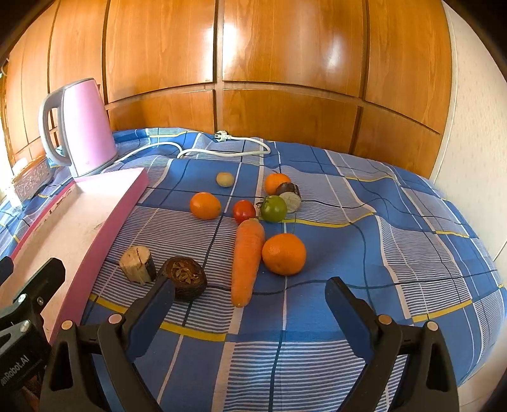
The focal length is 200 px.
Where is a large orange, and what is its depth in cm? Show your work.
Position in the image: (284, 254)
Opposite edges: (261, 254), (305, 254)
Size in the image = 305 − 261 = 44 px
Real size ≈ 3.9 cm
Distance = focal length × real size ÷ size in the image = 200 × 3.9 ÷ 44 = 17.7 cm
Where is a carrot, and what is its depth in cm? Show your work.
Position in the image: (249, 243)
Opposite edges: (233, 261), (259, 264)
Size in the image = √((259 − 233)² + (264 − 261)²) = 26 px
Real size ≈ 2.3 cm
Distance = focal length × real size ÷ size in the image = 200 × 2.3 ÷ 26 = 17.7 cm
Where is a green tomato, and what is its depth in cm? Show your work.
Position in the image: (273, 208)
Opposite edges: (273, 195), (273, 222)
Size in the image = 222 − 195 = 27 px
Real size ≈ 3.3 cm
Distance = focal length × real size ÷ size in the image = 200 × 3.3 ÷ 27 = 24.4 cm
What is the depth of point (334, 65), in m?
0.34
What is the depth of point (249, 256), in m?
0.17
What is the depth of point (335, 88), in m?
0.38
